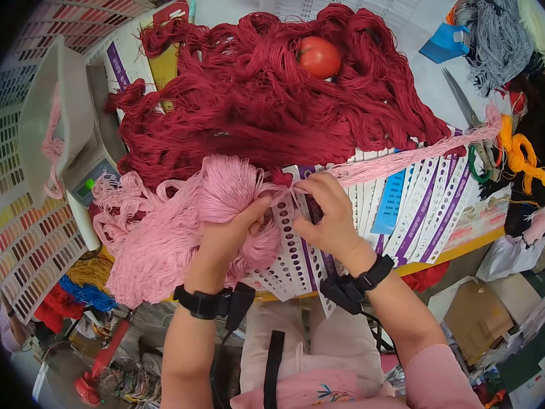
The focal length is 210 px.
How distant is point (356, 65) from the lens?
0.653 feet

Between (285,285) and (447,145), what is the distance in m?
0.367

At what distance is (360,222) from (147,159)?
1.082 ft

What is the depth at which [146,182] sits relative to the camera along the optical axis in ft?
0.905

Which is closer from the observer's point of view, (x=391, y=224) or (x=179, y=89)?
(x=179, y=89)

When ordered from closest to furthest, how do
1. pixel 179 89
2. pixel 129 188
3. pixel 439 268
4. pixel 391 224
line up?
pixel 179 89, pixel 129 188, pixel 391 224, pixel 439 268

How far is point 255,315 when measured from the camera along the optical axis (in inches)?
19.53

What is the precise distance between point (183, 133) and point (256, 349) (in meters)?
0.467

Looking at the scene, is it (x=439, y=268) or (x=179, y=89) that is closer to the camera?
(x=179, y=89)

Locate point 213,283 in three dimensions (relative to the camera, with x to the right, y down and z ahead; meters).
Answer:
(-0.074, 0.097, 0.239)

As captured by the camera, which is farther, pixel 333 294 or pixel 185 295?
pixel 333 294

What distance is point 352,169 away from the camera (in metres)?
0.258

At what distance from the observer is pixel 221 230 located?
0.237 metres

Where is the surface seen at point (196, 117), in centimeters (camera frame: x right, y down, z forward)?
(-8.9, -9.9, 21.4)

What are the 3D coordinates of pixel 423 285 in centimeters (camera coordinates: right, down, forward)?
(49.7, 27.2, 52.7)

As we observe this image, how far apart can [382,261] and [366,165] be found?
13.2cm

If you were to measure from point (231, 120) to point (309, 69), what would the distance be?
0.115m

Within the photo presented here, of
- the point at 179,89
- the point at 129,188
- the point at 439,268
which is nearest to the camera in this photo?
the point at 179,89

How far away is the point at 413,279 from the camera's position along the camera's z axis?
528 millimetres

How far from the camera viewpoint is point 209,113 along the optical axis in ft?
0.703

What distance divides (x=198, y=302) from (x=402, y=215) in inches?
12.82

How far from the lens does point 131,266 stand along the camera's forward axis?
1.129 ft

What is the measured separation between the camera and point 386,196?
0.281m
